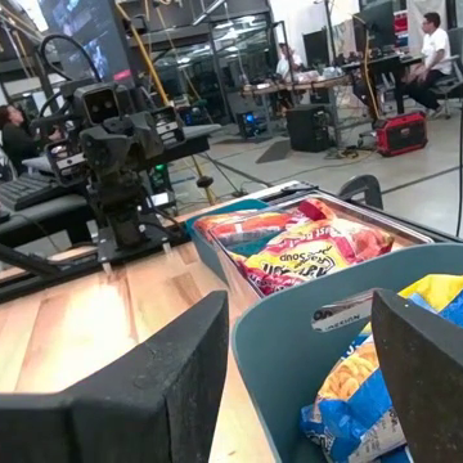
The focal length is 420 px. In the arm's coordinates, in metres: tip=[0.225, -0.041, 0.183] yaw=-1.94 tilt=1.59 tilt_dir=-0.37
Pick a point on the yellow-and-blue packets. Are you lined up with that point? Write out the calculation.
Yellow-and-blue packets: at (356, 382)
Spot straight below the gripper: below the image
Gap right in the image: about 0.016 m
Gap up in the image: about 0.076 m
Image right, in the arm's axes = (cos(yaw), sin(yaw)) = (cos(-1.94), sin(-1.94)) = (-0.361, -0.933)
Image up, in the arm's axes = (-sin(yaw), cos(yaw)) = (0.933, -0.361)
Move = gap right * image right + gap up * image up = 0.016 * (-0.361, -0.933) + 0.076 * (0.933, -0.361) = (0.065, -0.042) m
New position = tip + move = (0.225, -0.041) + (0.065, -0.042) = (0.290, -0.083) m
Length of the move = sqrt(0.065^2 + (-0.042)^2) = 0.077 m
Lined up (within 0.02 m)? 0.077 >= 0.02, so no
